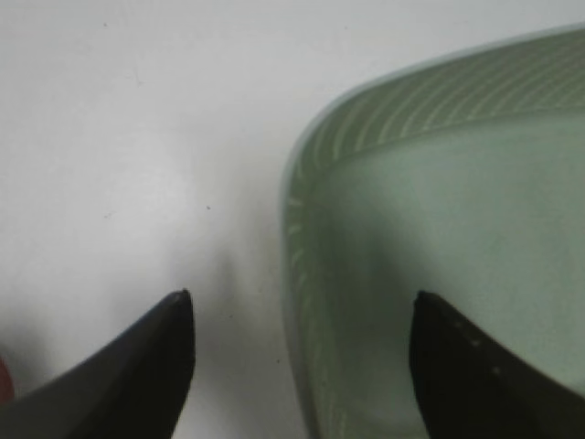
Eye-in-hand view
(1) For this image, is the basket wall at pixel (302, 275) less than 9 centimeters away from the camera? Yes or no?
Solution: no
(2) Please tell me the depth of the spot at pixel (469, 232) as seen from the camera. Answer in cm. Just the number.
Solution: 20.2
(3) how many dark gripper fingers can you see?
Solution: two
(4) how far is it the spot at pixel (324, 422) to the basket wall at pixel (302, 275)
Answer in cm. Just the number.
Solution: 6.2
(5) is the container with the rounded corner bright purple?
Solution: no, it's a dull green
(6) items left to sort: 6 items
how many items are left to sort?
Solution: there are 6 items left to sort.
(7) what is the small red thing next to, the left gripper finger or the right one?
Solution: the left gripper finger
